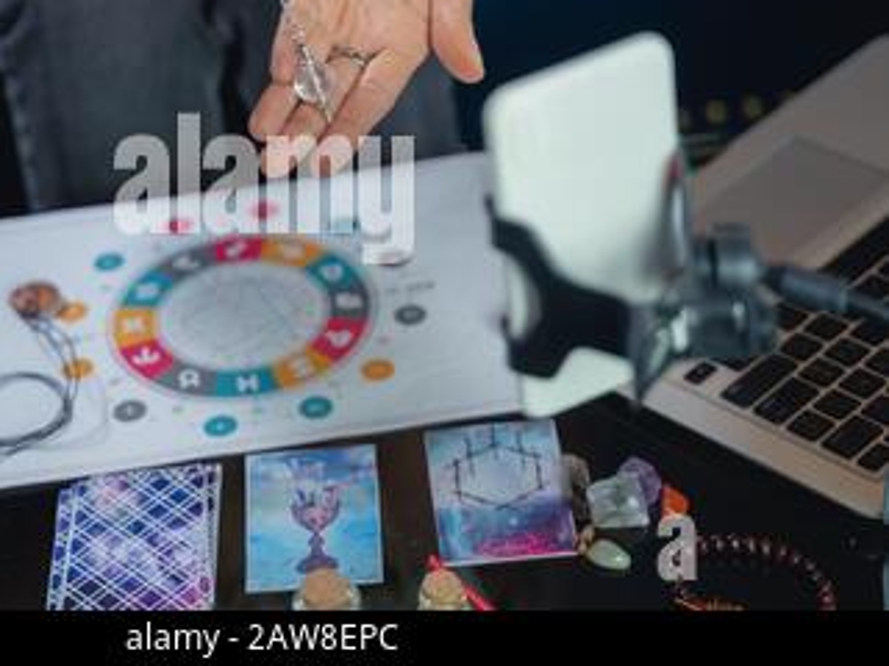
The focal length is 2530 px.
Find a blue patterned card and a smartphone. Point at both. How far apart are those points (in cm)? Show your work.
Blue patterned card: at (137, 542), depth: about 113.2 cm
Smartphone: at (587, 195), depth: about 87.7 cm
Gap across the image: about 22.8 cm
Depth gap = 113.2 - 87.7 = 25.5 cm
Total distance = sqrt(gap across the image^2 + depth gap^2) = sqrt(22.8^2 + 25.5^2) = 34.2 cm
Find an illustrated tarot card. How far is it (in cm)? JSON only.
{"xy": [312, 517], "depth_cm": 113.3}
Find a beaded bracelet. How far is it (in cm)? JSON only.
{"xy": [757, 556], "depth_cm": 109.5}
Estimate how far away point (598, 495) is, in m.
1.12
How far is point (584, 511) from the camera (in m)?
1.12
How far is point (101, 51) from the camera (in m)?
1.57
